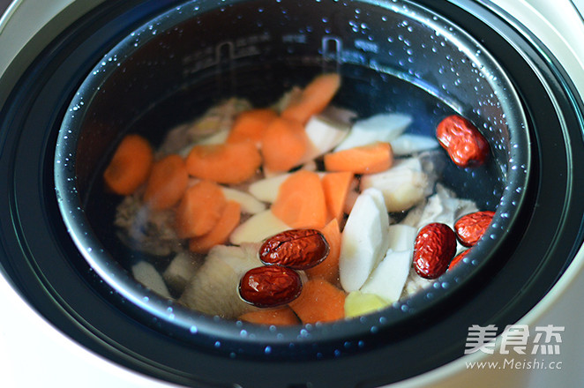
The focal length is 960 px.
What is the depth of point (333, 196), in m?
0.489
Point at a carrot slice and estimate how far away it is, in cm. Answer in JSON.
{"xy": [224, 162], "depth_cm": 51.1}
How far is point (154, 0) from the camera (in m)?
0.495
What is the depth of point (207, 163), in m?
0.508
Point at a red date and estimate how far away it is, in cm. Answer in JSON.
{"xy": [295, 249], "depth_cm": 44.7}
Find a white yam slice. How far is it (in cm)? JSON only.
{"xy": [363, 239], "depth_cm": 46.6}
